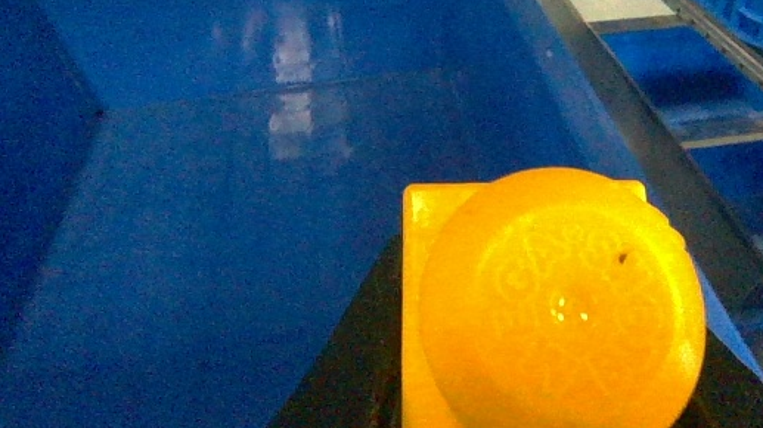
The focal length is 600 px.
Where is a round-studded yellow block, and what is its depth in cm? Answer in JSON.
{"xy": [563, 319], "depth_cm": 6.0}
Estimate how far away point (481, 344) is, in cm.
6.0
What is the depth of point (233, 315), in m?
0.378
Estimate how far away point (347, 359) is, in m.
0.069
